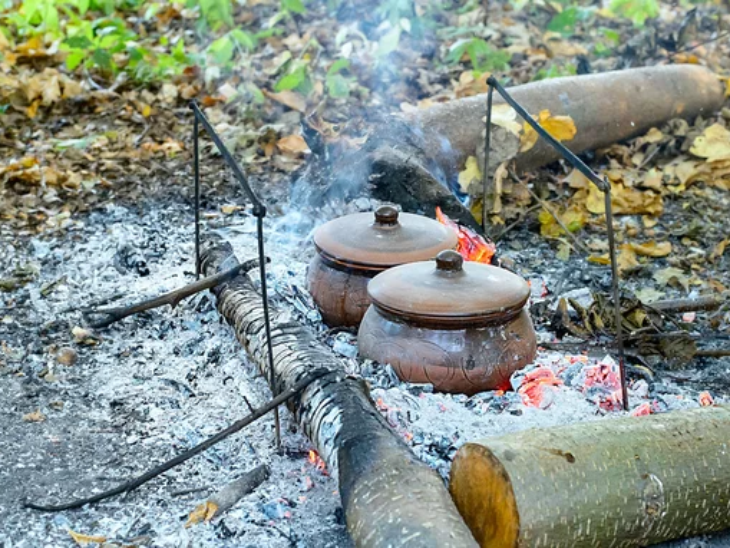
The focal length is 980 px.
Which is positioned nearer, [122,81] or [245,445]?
[245,445]

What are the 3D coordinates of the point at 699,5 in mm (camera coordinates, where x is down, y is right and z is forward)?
(-2801, 3481, 10152)

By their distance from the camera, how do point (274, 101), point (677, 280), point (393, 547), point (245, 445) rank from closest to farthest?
point (393, 547) < point (245, 445) < point (677, 280) < point (274, 101)

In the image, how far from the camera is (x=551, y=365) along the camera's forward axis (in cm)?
415

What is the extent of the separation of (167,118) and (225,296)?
3559 mm

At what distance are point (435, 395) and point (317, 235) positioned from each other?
112 centimetres

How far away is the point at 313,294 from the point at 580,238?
2190mm

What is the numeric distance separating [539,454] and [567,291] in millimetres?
2450

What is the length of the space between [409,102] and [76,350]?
13.3ft

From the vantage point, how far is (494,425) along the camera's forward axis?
374cm

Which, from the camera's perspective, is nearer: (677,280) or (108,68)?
(677,280)

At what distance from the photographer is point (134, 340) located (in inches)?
192

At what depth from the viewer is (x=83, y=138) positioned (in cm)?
747

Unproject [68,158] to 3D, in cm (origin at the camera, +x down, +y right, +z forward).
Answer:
(-84, -217, 716)

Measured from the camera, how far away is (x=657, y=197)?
658cm

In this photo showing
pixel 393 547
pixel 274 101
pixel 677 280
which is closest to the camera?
pixel 393 547

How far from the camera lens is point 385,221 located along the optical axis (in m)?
4.62

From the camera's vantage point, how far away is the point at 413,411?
381 cm

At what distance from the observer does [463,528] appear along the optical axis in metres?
2.83

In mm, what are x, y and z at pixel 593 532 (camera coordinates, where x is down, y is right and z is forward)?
(796, 701, 2998)

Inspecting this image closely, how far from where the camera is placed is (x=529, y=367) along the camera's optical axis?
4069mm

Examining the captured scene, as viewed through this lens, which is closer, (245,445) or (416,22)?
(245,445)

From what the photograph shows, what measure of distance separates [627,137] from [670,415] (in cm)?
437
